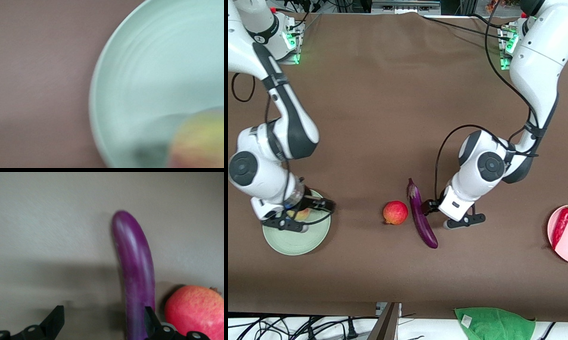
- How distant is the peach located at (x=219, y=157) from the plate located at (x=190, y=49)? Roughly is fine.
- Close to 0.11 metres.
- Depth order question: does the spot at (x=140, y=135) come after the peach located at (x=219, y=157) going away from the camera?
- yes
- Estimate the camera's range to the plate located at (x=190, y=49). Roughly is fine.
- Roughly 0.24 metres from the viewpoint.
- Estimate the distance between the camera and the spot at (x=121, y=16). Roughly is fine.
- It's about 0.25 metres away.
